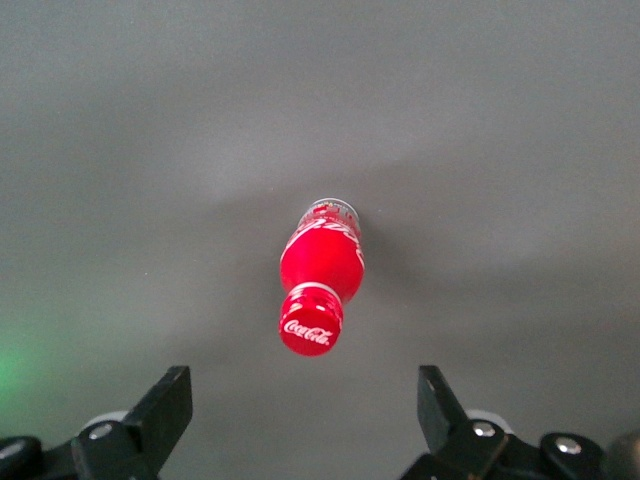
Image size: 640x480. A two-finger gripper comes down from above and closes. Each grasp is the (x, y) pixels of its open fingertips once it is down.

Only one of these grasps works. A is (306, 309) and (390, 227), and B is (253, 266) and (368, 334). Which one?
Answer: B

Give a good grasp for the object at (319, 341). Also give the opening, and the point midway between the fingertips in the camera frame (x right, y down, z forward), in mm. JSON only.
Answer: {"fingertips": [[263, 294], [363, 307]], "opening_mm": 52, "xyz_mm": [-6, 31, 199]}

